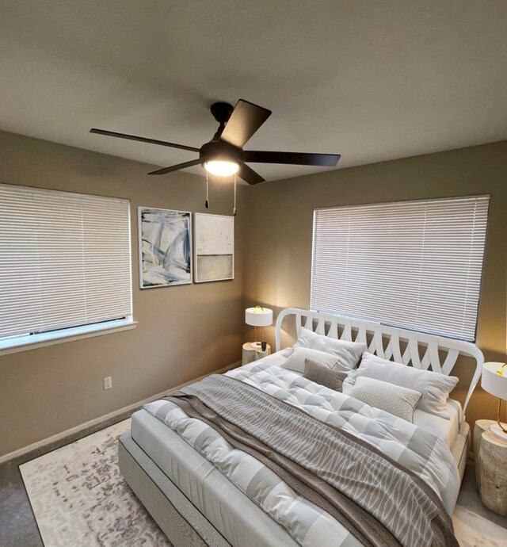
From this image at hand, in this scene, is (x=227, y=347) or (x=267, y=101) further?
(x=227, y=347)

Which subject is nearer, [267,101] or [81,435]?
[267,101]

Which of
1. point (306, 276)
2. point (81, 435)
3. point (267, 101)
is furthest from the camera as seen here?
point (306, 276)

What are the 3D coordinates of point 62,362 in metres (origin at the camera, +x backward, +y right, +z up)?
(-2.55, -1.74, -0.81)

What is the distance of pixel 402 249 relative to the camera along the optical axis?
2732mm

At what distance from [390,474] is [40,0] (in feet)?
8.14

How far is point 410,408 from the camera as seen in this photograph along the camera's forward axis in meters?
2.02

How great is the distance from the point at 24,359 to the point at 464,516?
3.52 metres

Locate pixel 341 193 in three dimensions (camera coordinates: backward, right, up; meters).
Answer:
(-3.07, 0.97, 0.87)

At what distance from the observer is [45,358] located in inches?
96.4

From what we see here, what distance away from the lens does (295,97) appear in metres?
1.60

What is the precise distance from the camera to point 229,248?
3863mm

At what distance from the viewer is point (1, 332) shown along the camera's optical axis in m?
2.25

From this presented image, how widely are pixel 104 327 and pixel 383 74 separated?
117 inches

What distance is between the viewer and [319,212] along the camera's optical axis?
3301mm

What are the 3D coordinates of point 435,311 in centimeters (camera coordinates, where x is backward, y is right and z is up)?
(-257, 167, -35)

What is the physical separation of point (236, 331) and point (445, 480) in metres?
2.92

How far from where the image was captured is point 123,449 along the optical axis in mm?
2053

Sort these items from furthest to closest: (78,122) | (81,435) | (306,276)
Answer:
(306,276), (81,435), (78,122)

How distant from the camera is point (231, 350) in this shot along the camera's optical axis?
4.08 m

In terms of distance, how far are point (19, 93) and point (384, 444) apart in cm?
293

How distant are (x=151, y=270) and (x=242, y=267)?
1404mm
